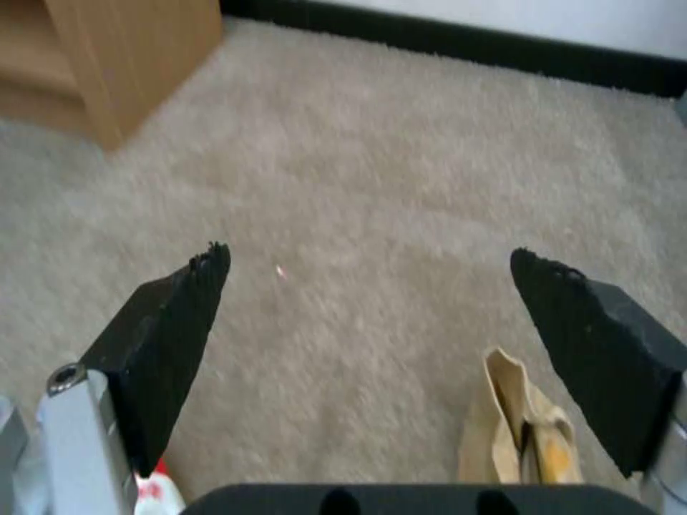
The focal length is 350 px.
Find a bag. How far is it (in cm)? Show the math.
Position in the image: (519, 437)
Opposite edges: (468, 415), (567, 416)
Size in pixels = sqrt((567 - 468)**2 + (416 - 415)**2) = 99 px
True size ~ 6.7 cm
Distance = focal length * true size / size in pixels = 350 * 6.7 / 99 = 23.7 cm
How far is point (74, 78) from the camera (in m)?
0.41
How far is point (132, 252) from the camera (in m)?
0.36
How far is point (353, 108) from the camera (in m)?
0.55
